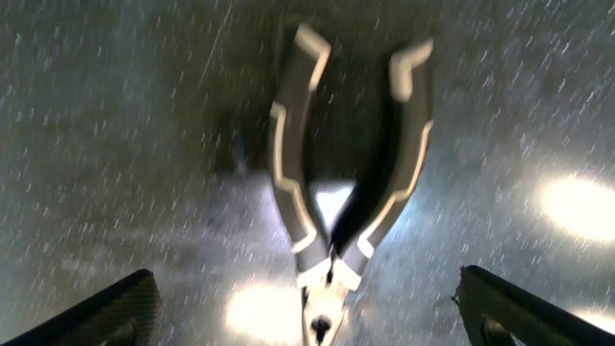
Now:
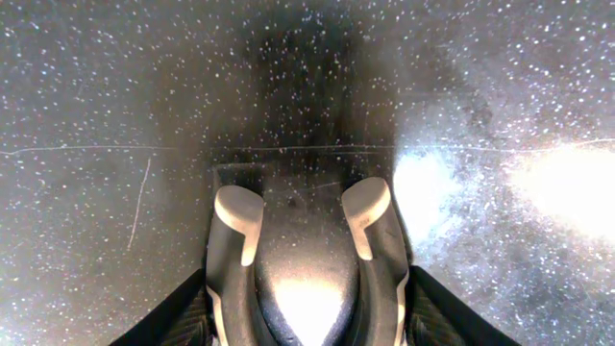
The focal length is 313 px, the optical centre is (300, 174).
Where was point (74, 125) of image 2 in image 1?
out of view
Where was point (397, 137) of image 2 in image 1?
[427, 12]
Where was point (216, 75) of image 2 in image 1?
out of view
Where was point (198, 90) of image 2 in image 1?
out of view
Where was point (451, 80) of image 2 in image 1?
out of view
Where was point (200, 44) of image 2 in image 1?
out of view
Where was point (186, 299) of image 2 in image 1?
on the gripper
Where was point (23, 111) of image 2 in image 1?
out of view
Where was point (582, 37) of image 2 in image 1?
out of view
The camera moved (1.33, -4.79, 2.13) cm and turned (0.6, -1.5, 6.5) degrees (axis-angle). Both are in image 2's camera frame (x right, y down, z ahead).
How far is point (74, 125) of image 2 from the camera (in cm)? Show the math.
In image 1: out of view, so can't triangulate
Depth by eye ≈ 7.7 cm
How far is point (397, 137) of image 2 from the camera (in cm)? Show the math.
In image 1: (427, 12)
Lens distortion: small
Without the rotation = (427, 12) rotated by (-0.6, 1.5, -6.5) degrees = (417, 1)
Disparity in y = 1 - 137 = -136 px
Pixels from centre = 1 - 174 = -173 px
Depth = (focal length × move down - pixels from centre × move ahead) / disparity = (313 × (-4.79) - (-173) × 2.13) / (-136) = (-1499.27 - (-368.49)) / (-136) = -1130.78 / (-136) = 8.3 cm
